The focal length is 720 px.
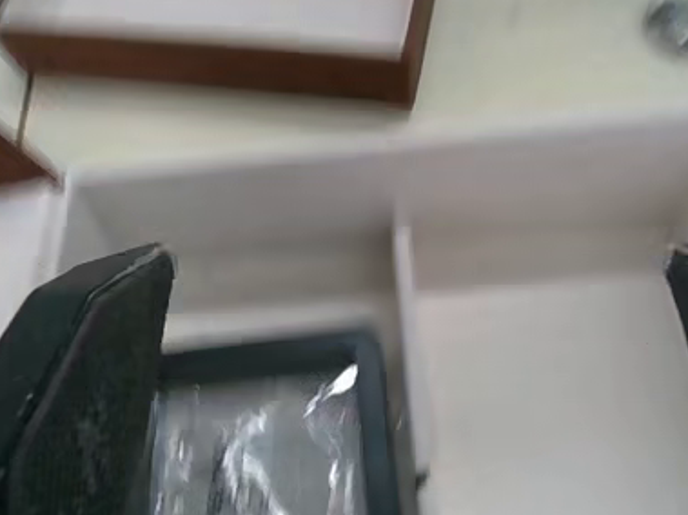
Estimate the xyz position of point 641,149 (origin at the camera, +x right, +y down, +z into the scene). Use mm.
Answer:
(76, -28, 180)

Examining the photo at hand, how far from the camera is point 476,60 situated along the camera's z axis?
230mm

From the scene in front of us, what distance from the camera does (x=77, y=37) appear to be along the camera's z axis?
25.0cm

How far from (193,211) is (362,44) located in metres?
0.082

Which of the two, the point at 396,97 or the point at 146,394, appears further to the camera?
the point at 396,97

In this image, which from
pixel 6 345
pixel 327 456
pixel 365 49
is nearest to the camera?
pixel 6 345

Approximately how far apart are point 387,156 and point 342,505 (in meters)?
0.084

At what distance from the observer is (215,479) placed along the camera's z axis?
178mm

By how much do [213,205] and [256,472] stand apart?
0.069 metres

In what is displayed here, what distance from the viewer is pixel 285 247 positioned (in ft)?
0.670

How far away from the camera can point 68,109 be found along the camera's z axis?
255 millimetres

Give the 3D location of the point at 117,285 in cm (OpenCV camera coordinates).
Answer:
(-2.5, 0.3, 8.1)

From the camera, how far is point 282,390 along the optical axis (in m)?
0.183

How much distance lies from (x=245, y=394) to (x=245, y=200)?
0.050 metres

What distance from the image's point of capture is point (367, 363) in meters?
0.182

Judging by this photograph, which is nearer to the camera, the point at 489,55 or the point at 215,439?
the point at 215,439

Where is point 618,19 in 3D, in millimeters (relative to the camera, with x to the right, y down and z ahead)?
(91, -79, 229)

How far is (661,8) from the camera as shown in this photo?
22.8 cm

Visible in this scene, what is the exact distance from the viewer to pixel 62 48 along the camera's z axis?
10.02 inches

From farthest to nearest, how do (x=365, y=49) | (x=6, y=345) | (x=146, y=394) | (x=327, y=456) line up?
(x=365, y=49) > (x=327, y=456) > (x=146, y=394) > (x=6, y=345)

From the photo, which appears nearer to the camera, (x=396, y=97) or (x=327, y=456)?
(x=327, y=456)

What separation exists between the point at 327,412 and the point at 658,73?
14.5 cm

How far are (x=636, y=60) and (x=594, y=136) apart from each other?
63mm
